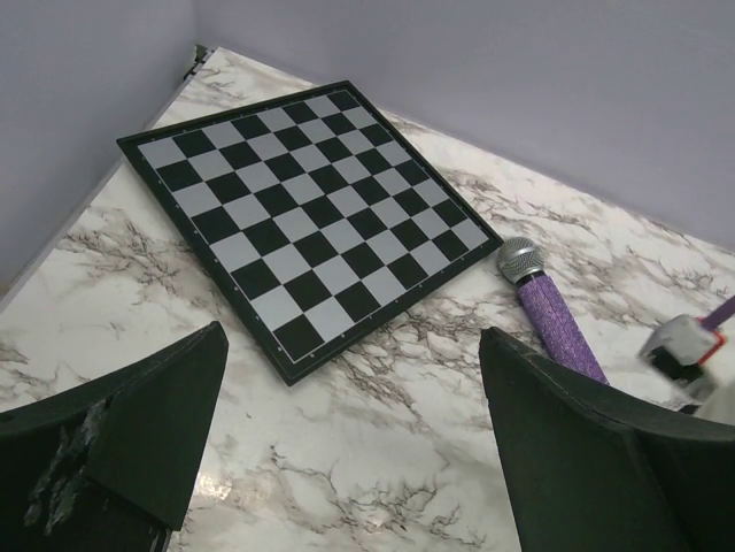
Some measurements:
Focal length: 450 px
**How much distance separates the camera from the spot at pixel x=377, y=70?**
24 in.

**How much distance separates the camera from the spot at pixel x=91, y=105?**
18 in.

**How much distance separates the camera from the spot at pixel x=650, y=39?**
20 in.

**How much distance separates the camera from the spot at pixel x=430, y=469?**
16 in.

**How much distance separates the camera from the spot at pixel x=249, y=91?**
23 in.

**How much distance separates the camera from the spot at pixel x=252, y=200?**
19 in.

